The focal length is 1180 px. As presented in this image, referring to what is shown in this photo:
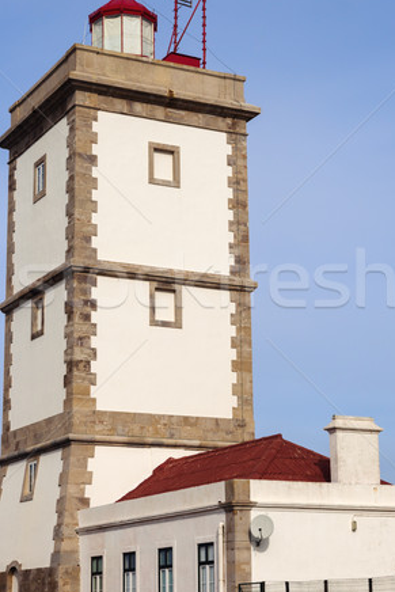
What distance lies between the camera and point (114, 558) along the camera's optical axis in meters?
28.7

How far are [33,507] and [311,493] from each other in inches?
396

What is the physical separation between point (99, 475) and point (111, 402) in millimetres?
2029

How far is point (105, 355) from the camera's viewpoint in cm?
3226

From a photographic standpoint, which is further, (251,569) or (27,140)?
(27,140)

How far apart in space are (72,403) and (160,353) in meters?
3.12

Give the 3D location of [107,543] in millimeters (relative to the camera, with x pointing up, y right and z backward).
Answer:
(-6066, -2194, -29088)

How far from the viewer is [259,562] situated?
24.7 m

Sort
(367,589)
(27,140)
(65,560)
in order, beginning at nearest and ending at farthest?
(367,589) → (65,560) → (27,140)

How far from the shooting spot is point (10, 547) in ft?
110

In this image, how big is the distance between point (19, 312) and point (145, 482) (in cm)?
744

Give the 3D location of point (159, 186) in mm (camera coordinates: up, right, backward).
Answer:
(3157, -1098, -34156)

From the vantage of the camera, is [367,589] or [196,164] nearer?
[367,589]

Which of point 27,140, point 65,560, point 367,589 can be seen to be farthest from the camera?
point 27,140

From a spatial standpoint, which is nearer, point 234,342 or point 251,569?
point 251,569

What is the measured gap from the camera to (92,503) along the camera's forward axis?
3091cm

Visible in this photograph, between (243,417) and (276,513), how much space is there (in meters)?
8.80

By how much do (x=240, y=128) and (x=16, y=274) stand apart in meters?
8.18

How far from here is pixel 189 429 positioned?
32901 millimetres

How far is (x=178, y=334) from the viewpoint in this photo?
1319 inches

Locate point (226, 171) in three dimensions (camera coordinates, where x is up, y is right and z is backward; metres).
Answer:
(3.73, 0.85, -35.45)

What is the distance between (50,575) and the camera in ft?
99.8

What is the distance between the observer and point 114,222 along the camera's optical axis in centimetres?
3318
